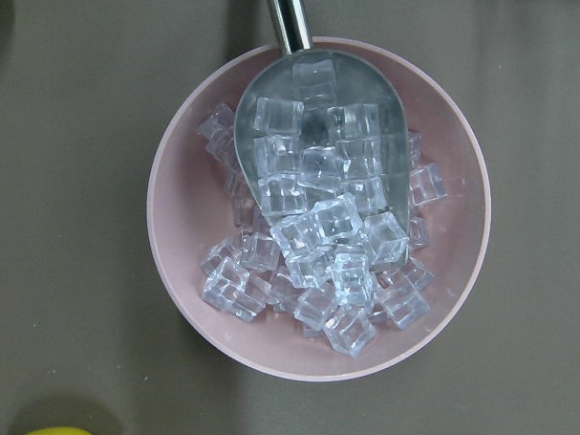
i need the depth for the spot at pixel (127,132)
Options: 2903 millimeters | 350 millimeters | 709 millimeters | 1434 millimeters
350 millimeters
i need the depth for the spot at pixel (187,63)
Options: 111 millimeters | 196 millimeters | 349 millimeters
349 millimeters
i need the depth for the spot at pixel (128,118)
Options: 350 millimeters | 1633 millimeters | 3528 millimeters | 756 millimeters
350 millimeters
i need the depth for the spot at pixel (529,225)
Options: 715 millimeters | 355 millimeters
355 millimeters
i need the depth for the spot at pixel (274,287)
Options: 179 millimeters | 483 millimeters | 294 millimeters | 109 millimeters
294 millimeters
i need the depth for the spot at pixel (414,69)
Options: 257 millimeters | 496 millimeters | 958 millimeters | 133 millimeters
257 millimeters
